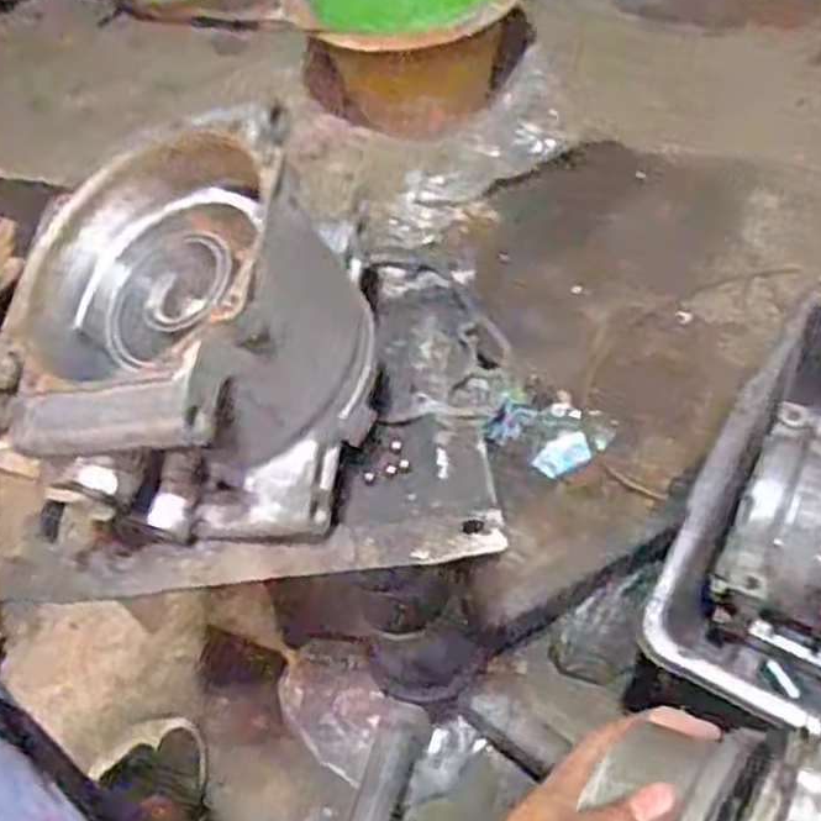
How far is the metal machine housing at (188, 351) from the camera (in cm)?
41.2
